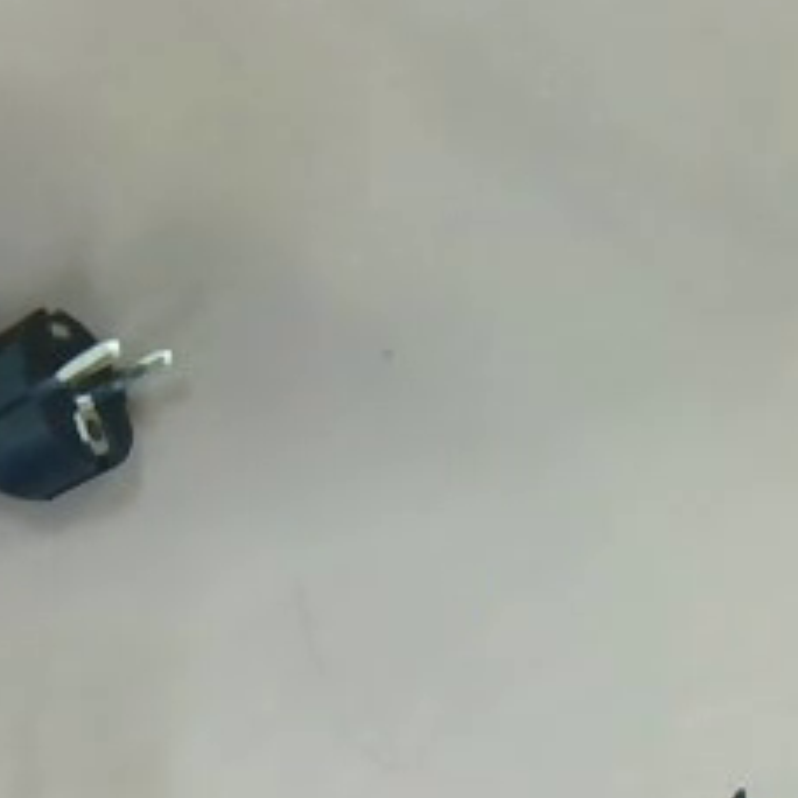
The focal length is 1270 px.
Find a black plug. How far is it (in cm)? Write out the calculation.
Pixel: (26, 407)
Edges: (7, 492), (73, 319)
Span in the image = √((73 - 7)² + (492 - 319)²) = 185 px
Actual span ≈ 4.0 cm
Depth = focal length × actual span / span in the image = 1270 × 4.0 / 185 = 27.5 cm
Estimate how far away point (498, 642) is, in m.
0.28
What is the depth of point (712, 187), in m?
0.27
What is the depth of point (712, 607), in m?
0.28
